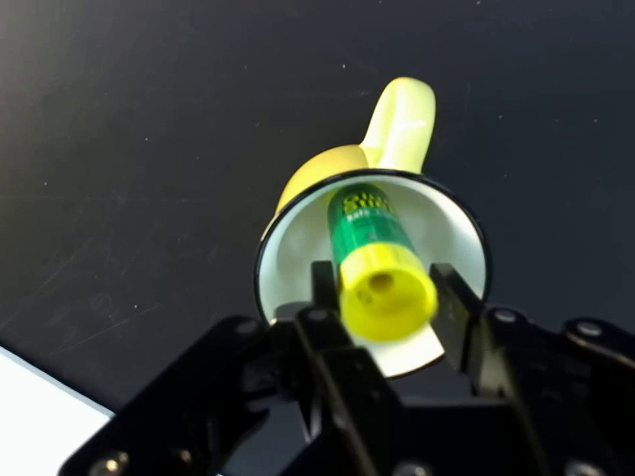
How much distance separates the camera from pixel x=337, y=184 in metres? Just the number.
0.188
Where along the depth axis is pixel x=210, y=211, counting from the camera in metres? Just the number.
0.276
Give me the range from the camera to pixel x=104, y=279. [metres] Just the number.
0.291
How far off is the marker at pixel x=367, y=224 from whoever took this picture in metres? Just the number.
0.173
